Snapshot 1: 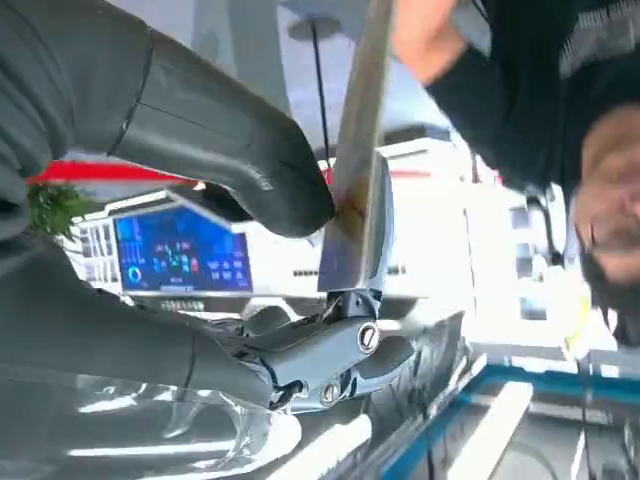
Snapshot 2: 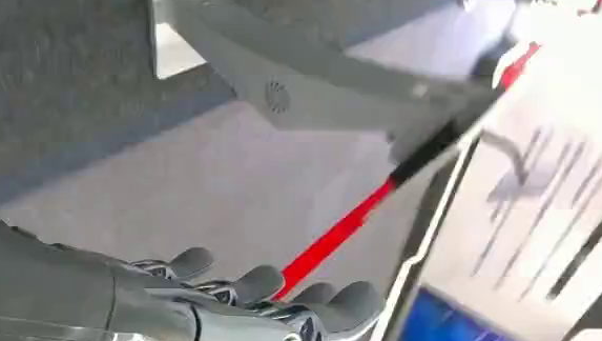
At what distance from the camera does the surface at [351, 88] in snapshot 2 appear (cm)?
114.6
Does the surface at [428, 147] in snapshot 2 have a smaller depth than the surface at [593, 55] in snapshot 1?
no
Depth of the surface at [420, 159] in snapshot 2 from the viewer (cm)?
111.4
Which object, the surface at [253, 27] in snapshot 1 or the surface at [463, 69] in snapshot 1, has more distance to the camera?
surface at [253, 27] in snapshot 1
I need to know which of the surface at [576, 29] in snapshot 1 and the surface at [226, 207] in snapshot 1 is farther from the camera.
surface at [226, 207] in snapshot 1
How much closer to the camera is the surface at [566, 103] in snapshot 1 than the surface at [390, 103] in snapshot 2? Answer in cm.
41.9
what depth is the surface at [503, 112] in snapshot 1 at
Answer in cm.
69.8
